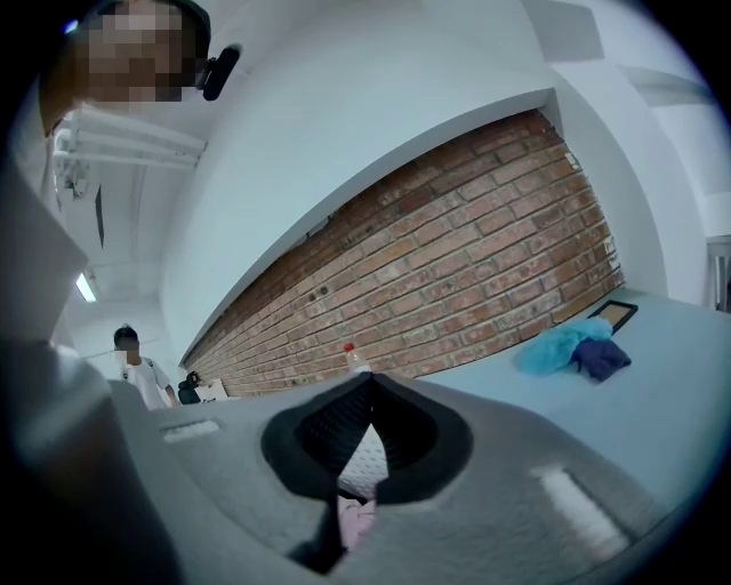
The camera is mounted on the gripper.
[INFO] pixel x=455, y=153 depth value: 441 mm.
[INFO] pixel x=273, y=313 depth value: 823 mm.
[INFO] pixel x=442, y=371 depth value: 533 mm.
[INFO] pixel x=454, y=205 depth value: 471 mm.
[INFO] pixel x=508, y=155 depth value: 377 mm.
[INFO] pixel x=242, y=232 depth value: 663 mm.
